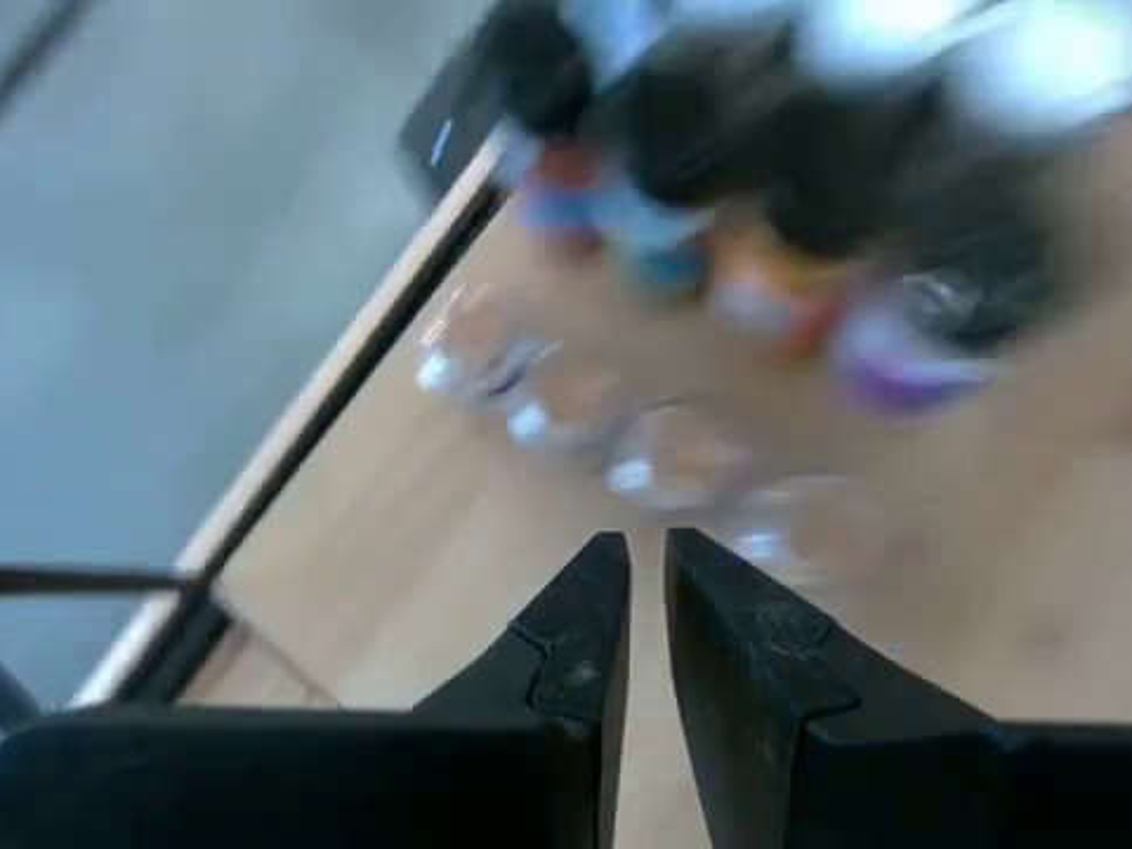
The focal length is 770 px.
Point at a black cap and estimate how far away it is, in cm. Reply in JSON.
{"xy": [534, 60], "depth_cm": 21.4}
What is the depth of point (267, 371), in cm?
120.3
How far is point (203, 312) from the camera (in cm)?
123.8
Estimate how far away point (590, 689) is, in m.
0.062
